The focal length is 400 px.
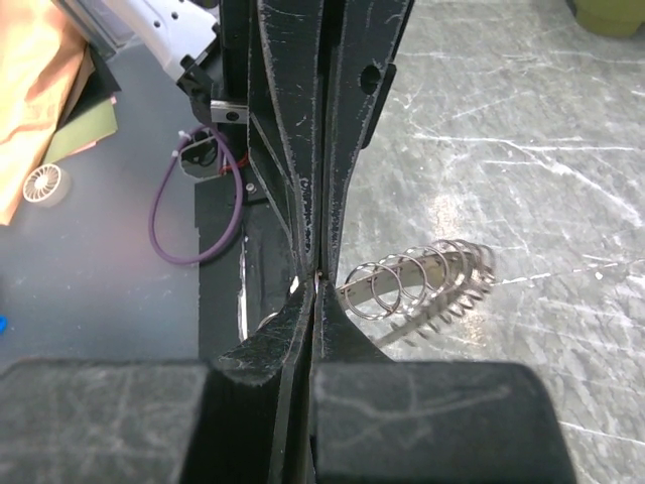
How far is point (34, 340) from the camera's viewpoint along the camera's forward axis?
1.560 ft

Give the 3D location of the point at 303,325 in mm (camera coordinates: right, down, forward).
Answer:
(-7, 21, 99)

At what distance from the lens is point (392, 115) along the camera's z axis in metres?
0.500

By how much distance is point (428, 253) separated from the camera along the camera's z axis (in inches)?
16.44

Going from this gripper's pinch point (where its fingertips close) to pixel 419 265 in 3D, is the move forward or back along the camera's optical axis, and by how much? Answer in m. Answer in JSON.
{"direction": "forward", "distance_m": 0.257}

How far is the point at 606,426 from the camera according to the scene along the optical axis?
32.9cm

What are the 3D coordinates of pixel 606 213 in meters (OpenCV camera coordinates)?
(0.280, -0.027, 0.398)

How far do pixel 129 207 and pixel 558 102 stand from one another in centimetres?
55.2

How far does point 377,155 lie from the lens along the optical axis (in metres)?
0.481

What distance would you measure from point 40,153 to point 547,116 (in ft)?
2.310

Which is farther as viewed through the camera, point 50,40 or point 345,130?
point 50,40

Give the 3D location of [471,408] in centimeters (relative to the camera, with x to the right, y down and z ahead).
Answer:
(1.1, 1.3, 3.1)

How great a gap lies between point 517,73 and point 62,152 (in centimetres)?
65.0

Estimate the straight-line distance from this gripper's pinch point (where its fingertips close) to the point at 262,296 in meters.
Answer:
0.299

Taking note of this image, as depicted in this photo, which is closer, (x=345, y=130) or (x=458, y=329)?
(x=345, y=130)

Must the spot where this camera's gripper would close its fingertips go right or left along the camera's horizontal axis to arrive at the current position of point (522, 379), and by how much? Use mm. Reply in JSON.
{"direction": "right", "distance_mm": 22}

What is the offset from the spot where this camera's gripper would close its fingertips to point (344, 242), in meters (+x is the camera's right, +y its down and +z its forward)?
(0.021, -0.016, 0.296)

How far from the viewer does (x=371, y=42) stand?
12.8 cm

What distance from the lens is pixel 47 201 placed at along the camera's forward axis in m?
0.548

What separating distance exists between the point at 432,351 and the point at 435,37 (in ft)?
1.365

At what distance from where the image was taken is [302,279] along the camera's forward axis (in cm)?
14.9

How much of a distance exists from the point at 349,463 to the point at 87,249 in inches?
22.80

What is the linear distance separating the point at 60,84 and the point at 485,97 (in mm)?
642

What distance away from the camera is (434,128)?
47.9 centimetres

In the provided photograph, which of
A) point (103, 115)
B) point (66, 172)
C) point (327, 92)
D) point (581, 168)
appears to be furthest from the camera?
point (103, 115)

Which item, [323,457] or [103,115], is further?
[103,115]

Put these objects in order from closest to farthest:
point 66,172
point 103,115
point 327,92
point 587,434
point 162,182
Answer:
point 327,92
point 587,434
point 162,182
point 66,172
point 103,115
